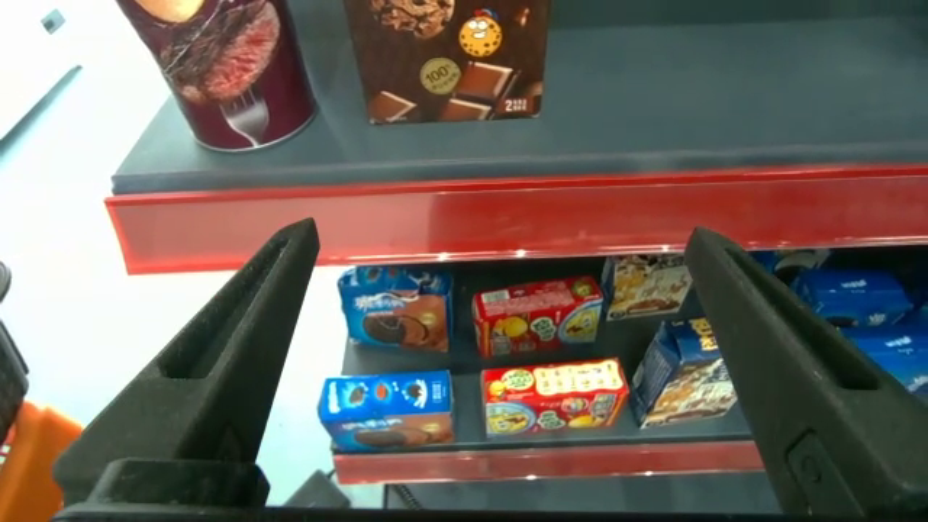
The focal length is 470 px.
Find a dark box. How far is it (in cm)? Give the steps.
Location: (450, 52)
Opposite edges: (357, 61), (544, 61)
Apparent size = 544 - 357 = 187 px
Actual size ≈ 8.7 cm
Distance = focal length * actual size / apparent size = 470 * 8.7 / 187 = 21.9 cm
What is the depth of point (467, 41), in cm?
21.1
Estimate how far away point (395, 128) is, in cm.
24.1
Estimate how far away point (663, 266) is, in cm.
56.0
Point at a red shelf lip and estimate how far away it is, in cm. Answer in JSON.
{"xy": [469, 219], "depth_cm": 22.6}
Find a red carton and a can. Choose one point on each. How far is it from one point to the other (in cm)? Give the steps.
Red carton: at (545, 398), depth ≈ 48.6 cm
Can: at (221, 42), depth ≈ 19.4 cm
Gap in the image plane ≈ 29.2 cm
Depth gap = 48.6 - 19.4 = 29.2 cm
Straight-line distance = sqrt(gap in the image plane^2 + depth gap^2) = sqrt(29.2^2 + 29.2^2) = 41.3 cm
